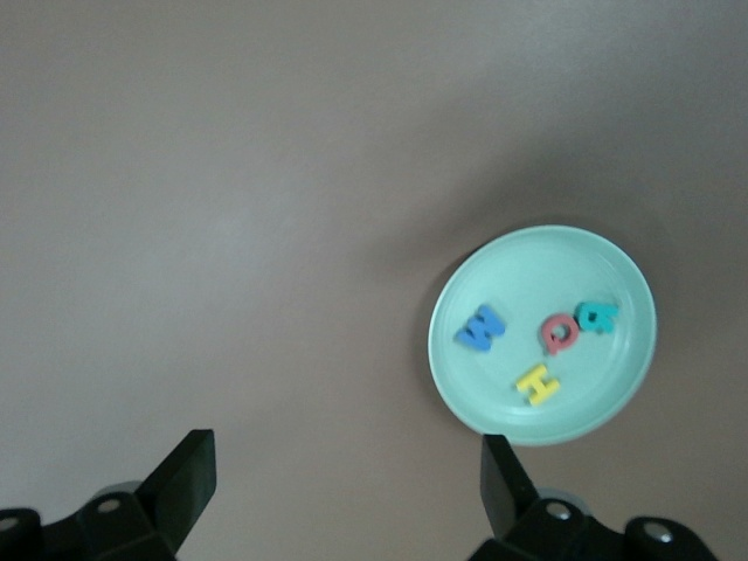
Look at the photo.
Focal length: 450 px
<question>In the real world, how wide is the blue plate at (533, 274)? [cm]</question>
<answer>20 cm</answer>
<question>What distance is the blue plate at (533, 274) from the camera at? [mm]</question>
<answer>404 mm</answer>
